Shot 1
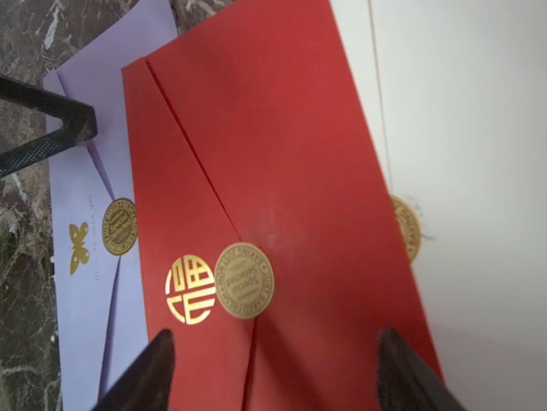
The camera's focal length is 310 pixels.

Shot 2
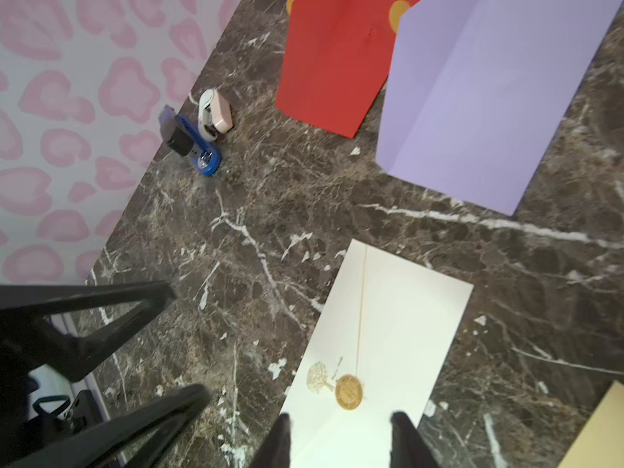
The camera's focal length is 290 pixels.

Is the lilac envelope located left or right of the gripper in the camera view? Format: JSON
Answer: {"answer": "right"}
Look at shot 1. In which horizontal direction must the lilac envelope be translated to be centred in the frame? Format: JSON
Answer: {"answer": "right"}
